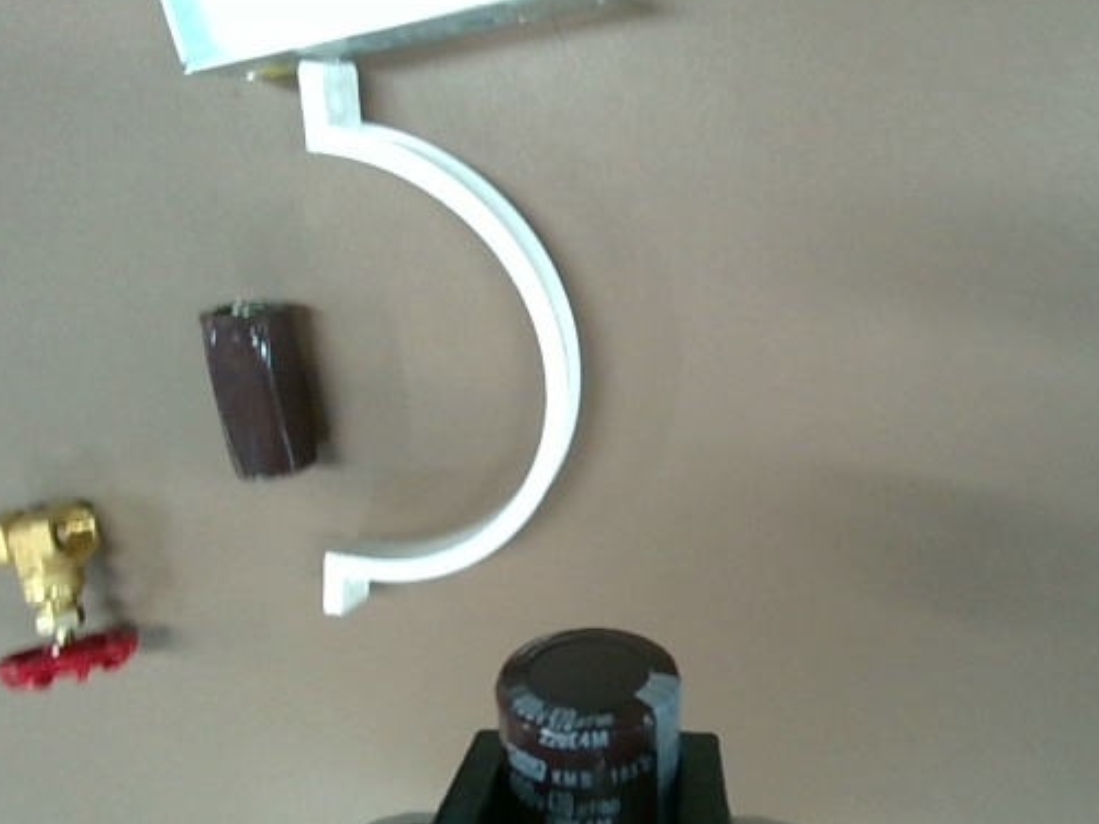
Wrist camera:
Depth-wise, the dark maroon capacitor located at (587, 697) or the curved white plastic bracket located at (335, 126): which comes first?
The dark maroon capacitor
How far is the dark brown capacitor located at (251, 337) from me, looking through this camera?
30 centimetres
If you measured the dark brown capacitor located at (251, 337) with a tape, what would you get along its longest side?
6 centimetres
